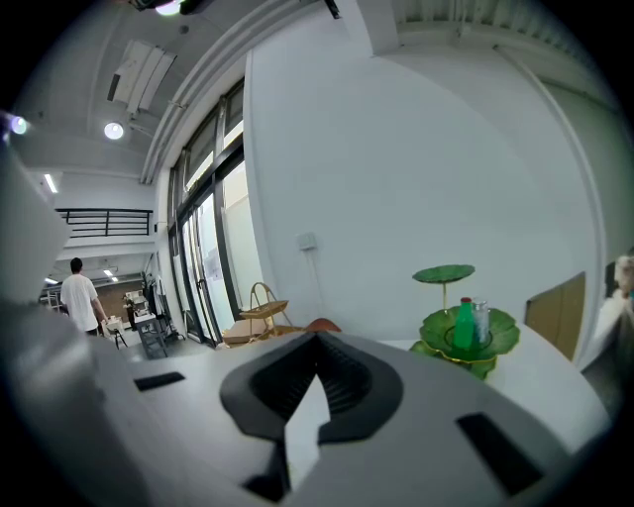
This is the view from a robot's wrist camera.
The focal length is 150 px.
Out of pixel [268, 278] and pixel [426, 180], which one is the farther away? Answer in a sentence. Comparing pixel [426, 180] and pixel [268, 278], the more distant object is pixel [268, 278].
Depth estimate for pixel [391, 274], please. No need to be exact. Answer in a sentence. The range from the camera to pixel [391, 274] is 63 cm.
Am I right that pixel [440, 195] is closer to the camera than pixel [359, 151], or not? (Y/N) Y
